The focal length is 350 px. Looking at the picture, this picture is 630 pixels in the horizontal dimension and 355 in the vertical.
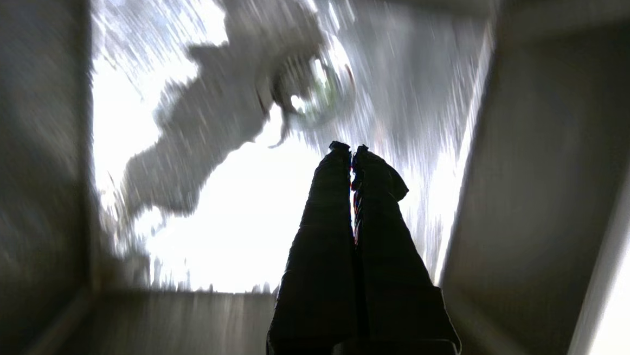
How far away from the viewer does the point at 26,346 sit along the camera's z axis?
333 mm

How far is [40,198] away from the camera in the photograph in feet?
1.105

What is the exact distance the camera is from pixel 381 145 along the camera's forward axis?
1.539ft

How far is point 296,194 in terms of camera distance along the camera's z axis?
0.462 metres

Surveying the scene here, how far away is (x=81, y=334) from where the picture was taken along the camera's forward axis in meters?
0.383

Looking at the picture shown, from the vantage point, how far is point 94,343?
0.375 metres
